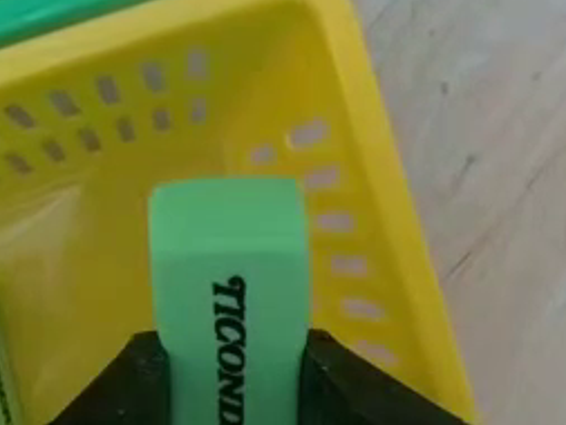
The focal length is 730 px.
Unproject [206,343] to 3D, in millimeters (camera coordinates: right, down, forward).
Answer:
(-10, 17, 96)

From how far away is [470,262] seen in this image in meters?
0.16

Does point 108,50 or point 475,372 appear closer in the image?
point 108,50

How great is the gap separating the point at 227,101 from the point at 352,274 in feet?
0.14

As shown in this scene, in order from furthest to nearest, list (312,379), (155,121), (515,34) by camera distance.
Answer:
(515,34)
(155,121)
(312,379)

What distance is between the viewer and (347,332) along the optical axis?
0.12 meters

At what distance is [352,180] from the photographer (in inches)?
3.97

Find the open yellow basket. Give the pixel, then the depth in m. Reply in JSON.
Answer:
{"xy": [388, 157], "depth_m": 0.097}

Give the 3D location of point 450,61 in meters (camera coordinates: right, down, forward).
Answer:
(0.035, -0.032, 0.163)

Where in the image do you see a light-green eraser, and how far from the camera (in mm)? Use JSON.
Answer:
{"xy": [227, 336], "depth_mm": 96}

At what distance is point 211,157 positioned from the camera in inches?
5.96

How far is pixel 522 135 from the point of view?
0.17m

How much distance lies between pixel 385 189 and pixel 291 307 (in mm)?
19

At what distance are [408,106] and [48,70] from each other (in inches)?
3.48

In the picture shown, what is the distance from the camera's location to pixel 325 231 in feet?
0.37

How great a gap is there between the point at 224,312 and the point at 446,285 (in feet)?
0.26

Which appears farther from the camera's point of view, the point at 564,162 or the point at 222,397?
the point at 564,162

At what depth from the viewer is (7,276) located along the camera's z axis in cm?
14.6

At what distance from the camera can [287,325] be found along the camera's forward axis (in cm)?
9.7
